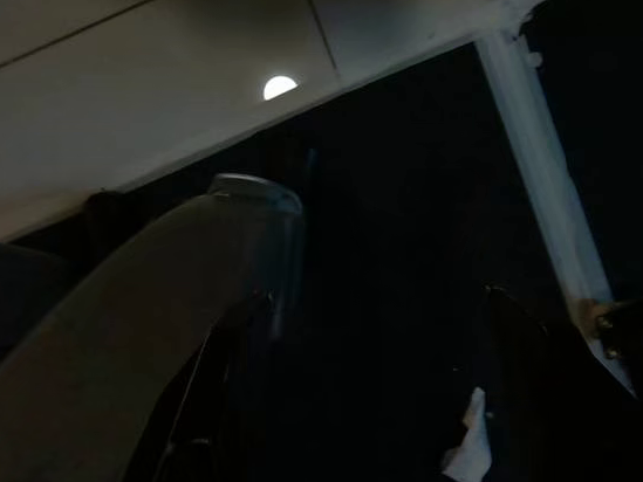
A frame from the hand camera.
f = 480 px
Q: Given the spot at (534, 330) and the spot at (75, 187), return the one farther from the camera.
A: the spot at (75, 187)
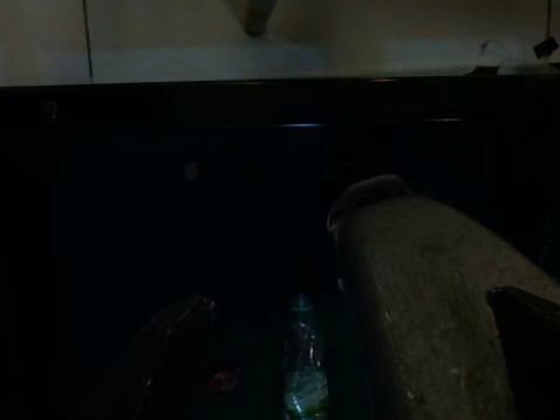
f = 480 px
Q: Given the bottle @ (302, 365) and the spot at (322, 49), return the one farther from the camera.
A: the spot at (322, 49)
